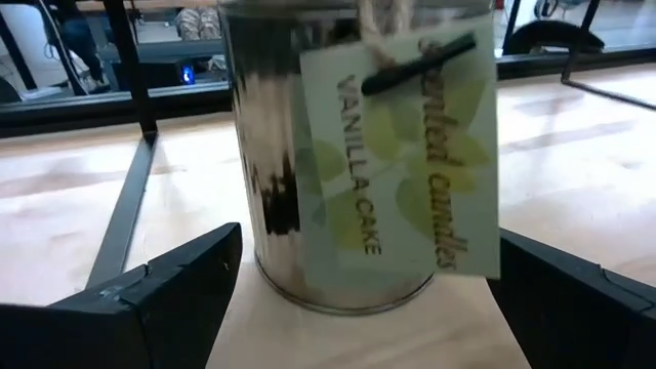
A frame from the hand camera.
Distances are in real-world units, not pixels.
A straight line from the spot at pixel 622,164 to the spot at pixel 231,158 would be 10 inches long.
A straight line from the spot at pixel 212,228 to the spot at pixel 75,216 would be 3 inches long.
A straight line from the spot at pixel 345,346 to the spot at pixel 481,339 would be 2 inches long.
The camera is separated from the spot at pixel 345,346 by 4 inches.
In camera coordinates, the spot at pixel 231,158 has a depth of 9 inches.
